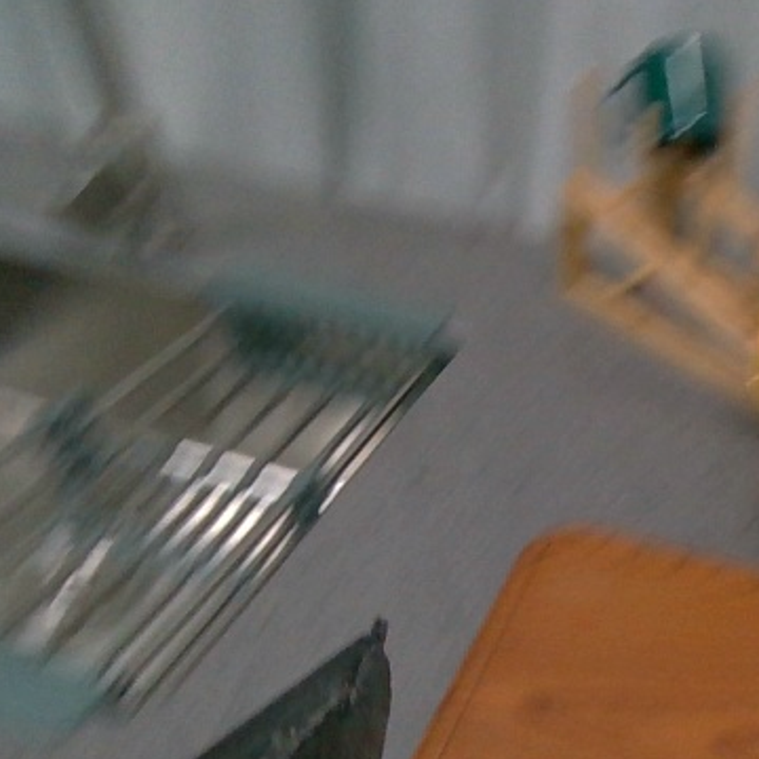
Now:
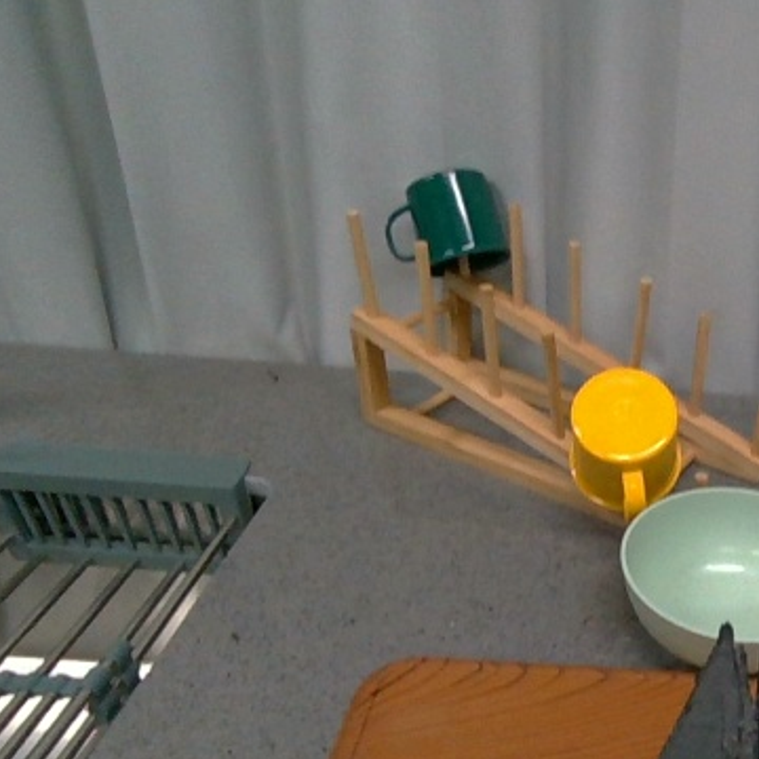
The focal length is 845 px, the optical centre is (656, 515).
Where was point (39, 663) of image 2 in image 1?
[250, 462]
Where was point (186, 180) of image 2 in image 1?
[426, 23]
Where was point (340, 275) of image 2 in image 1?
[557, 138]
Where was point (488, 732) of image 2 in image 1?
[642, 613]
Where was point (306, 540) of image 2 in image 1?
[492, 398]
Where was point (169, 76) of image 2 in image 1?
out of view
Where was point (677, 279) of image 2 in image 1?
out of view
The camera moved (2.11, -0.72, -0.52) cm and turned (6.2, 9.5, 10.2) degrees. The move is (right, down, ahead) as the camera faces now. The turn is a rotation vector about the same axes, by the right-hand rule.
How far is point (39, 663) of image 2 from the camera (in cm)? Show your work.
In image 1: (250, 462)
Lens distortion: too large to triangulate
Estimated depth ≈ 55.9 cm
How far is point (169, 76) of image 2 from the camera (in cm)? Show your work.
In image 1: out of view, so can't triangulate
Estimated depth ≈ 64.3 cm
